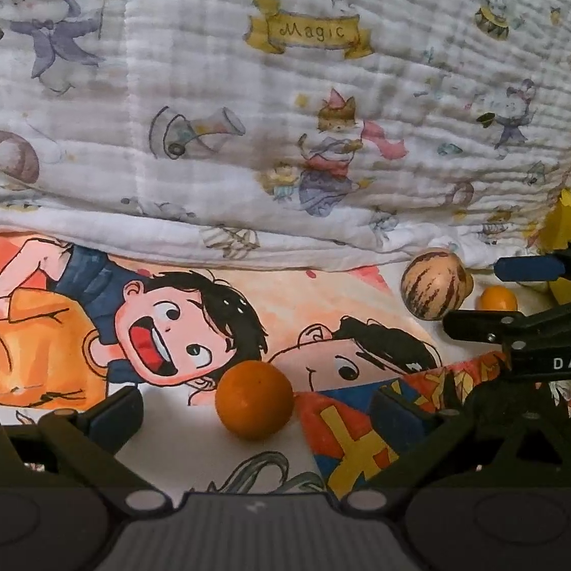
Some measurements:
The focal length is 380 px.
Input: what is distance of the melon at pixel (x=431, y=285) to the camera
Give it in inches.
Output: 9.1 in.
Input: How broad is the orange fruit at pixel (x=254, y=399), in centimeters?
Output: 3.4 cm.
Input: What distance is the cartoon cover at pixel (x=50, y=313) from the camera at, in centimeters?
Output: 16.9 cm.
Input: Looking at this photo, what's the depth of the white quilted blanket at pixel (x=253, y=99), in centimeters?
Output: 16.8 cm.
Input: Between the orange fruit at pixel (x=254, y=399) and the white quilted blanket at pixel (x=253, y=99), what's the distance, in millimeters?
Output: 140 mm.
